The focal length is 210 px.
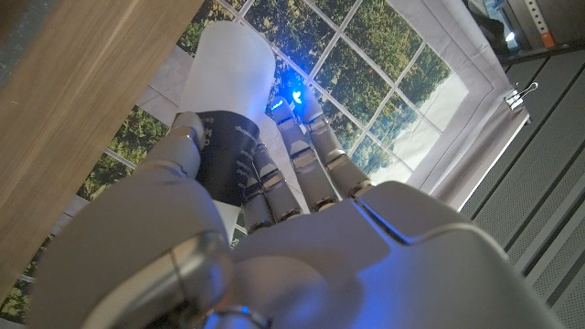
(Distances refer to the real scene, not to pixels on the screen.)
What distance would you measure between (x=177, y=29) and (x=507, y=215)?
5.107ft

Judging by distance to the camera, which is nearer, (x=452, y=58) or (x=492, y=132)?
(x=452, y=58)

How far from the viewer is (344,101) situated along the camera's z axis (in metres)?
0.521

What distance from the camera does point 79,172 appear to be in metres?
0.409

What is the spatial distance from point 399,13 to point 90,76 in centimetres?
63.9

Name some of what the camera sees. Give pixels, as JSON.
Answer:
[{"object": "oil cruet", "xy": [228, 100]}]

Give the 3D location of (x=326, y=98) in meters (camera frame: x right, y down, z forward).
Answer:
(0.097, -0.162, 0.510)

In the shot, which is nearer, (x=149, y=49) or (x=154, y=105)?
(x=149, y=49)

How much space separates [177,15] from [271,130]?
10.59 inches

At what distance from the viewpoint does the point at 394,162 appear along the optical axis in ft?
1.901

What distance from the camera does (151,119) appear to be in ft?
1.482

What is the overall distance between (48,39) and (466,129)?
859 mm

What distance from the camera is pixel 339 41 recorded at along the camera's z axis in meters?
0.495

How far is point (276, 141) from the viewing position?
1.673 ft

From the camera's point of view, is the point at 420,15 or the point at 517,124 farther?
the point at 517,124

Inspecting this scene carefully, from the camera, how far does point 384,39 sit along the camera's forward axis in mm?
511

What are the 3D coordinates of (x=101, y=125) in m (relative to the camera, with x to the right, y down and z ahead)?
(-0.344, -0.073, 0.377)

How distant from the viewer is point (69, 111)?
0.949 ft
